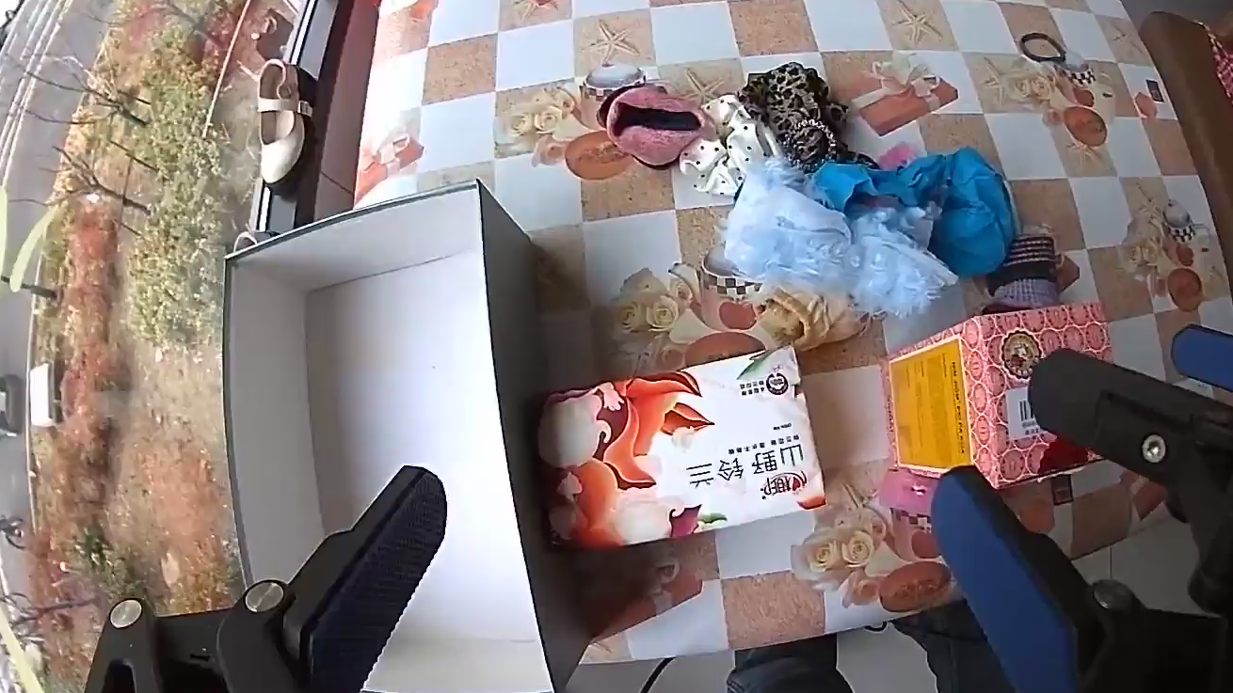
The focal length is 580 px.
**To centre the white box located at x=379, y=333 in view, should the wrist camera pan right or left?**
left

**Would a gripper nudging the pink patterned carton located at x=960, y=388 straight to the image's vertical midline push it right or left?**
left

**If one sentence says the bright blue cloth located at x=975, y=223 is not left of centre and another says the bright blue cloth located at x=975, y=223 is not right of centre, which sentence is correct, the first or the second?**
the first

